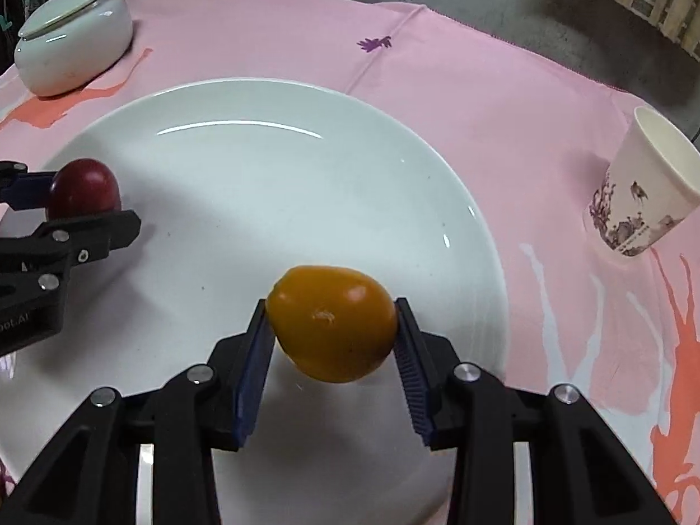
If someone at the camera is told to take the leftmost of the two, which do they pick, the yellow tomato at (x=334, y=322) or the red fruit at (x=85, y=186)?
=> The red fruit.
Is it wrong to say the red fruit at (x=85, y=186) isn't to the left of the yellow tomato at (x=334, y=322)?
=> Yes.
